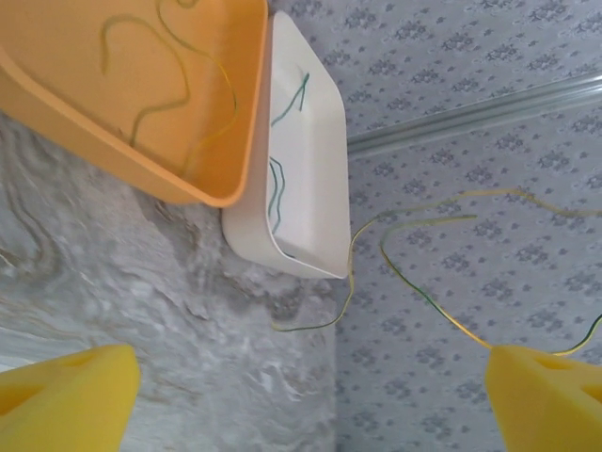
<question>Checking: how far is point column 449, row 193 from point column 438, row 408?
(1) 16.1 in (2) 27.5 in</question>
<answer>(1)</answer>
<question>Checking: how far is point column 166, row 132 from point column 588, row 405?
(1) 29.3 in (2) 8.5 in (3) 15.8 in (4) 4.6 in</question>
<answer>(3)</answer>
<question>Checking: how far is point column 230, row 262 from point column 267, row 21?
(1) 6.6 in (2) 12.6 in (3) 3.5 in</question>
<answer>(2)</answer>
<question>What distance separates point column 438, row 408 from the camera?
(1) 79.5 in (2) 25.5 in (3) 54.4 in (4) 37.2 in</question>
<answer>(2)</answer>
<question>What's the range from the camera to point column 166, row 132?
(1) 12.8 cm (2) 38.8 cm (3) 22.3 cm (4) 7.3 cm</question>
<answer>(2)</answer>
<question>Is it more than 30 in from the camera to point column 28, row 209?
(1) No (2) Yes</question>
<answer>(1)</answer>
